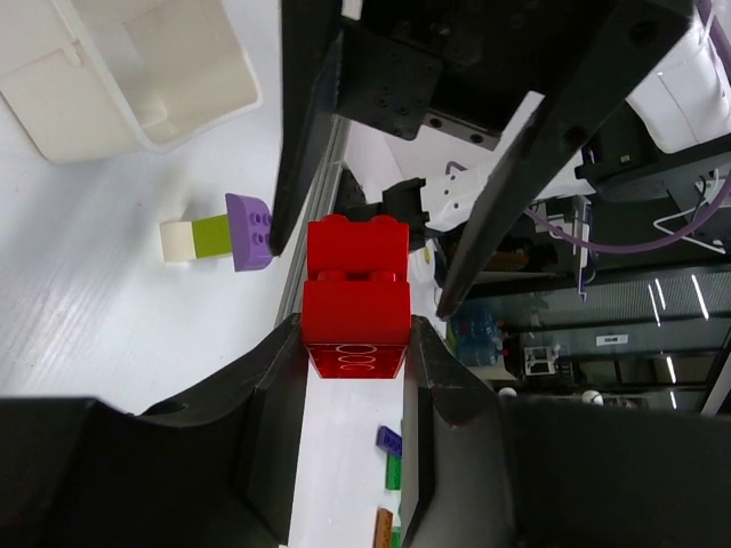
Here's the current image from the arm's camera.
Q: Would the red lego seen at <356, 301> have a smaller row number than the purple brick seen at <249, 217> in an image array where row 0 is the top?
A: no
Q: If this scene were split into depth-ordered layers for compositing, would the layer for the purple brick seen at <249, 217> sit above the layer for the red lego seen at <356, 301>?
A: no
